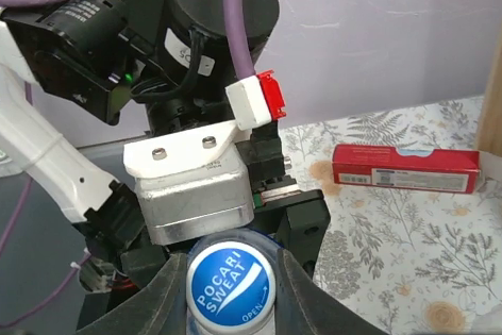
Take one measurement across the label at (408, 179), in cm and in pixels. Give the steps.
True size ≈ 12.1 cm
Edges: (372, 177), (467, 183)
Size in pixels = √((467 - 372)² + (183 - 177)²) = 95 px
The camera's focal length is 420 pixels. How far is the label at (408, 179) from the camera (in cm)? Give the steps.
Depth = focal length · true size / size in pixels = 420 · 12.1 / 95 = 53.5 cm
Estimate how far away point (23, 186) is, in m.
0.822
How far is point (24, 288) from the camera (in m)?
0.645
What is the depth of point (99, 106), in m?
0.268
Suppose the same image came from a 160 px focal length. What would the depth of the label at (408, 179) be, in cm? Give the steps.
Depth = focal length · true size / size in pixels = 160 · 12.1 / 95 = 20.4 cm
